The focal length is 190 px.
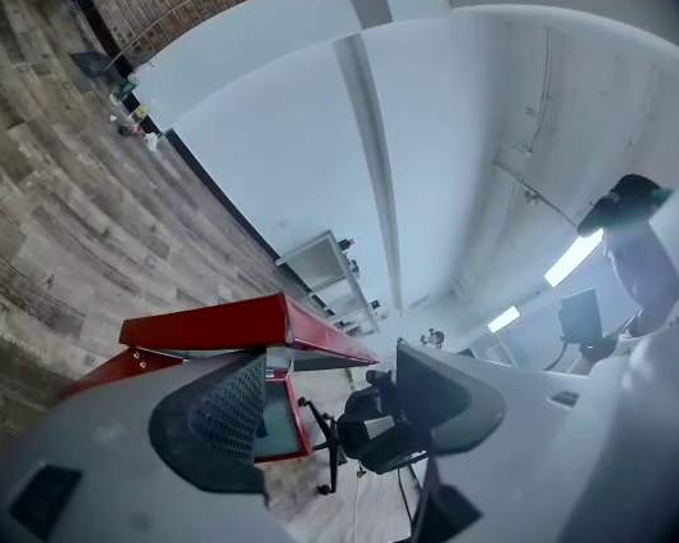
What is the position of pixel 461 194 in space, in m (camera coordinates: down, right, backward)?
(-0.975, 1.597, -2.194)

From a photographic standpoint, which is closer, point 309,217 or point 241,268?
point 241,268

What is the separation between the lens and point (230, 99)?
34.72 inches

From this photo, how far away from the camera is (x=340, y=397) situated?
82.66 inches

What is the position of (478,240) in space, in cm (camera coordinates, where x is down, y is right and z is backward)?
(-52.3, 252.8, -311.6)

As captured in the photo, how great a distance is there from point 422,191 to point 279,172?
4.967 ft

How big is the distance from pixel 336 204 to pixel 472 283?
3.64m

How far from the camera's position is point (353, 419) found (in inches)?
37.97

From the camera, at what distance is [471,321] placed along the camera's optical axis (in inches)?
175.58

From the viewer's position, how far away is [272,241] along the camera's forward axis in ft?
6.41

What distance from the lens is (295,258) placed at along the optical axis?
7.416ft

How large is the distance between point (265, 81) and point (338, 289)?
276.6 centimetres

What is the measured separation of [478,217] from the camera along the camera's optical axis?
2.74 meters

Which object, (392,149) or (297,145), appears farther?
(392,149)

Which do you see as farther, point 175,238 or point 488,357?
point 488,357

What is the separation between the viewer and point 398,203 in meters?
1.97

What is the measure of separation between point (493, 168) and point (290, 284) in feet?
10.07

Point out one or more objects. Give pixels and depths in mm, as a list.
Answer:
- black chair [381,422]: 916 mm
